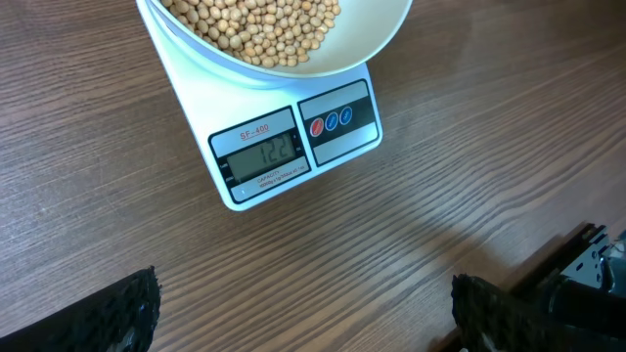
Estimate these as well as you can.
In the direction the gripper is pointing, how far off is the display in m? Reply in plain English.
In the pointing direction, the distance still to close between the jaws and the display is 0.154 m.
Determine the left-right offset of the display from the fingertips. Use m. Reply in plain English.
To be in line with the display, the fingertips should slide 0.037 m to the left.
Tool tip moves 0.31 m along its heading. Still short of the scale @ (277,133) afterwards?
No.
